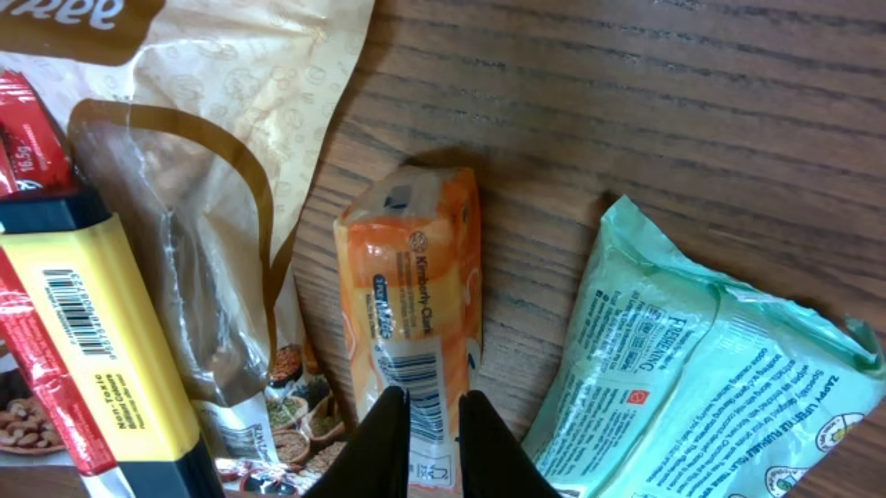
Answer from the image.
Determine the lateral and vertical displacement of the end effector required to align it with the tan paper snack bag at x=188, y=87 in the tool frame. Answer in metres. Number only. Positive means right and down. -0.058, -0.062
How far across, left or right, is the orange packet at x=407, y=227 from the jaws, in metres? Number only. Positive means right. -0.006
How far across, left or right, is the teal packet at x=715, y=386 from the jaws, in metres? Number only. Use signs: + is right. 0.070
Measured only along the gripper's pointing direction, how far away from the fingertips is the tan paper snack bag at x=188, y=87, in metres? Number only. 0.037
